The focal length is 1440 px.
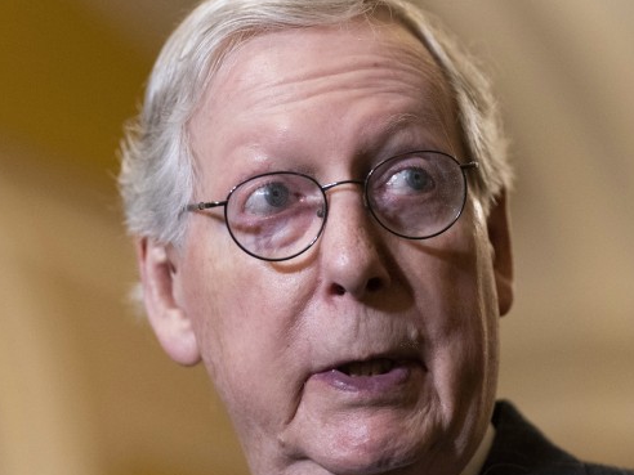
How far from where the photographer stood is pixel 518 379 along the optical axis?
853 cm

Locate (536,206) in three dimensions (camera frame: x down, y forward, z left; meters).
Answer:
(-0.17, 8.06, -1.23)

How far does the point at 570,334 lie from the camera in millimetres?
8304

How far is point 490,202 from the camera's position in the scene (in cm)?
235

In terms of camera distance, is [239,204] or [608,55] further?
[608,55]

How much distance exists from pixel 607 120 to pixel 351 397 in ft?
19.1

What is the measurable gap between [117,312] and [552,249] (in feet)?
8.12

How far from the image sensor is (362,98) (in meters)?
2.15

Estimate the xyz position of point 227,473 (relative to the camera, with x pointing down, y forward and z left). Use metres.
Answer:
(1.38, 8.40, 0.52)

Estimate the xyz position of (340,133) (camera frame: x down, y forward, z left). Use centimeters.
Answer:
(-15, 213, -4)

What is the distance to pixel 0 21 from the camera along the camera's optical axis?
283 inches

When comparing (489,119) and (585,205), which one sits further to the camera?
(585,205)

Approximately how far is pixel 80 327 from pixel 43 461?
0.76 m

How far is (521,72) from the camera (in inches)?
294

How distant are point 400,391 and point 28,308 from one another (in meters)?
5.86

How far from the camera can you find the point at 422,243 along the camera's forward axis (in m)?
2.12

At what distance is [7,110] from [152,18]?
0.91 m

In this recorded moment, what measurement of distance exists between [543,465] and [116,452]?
5845 millimetres

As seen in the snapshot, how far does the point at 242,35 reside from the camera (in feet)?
7.52

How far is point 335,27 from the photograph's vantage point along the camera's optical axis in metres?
2.26

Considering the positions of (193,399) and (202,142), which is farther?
(193,399)
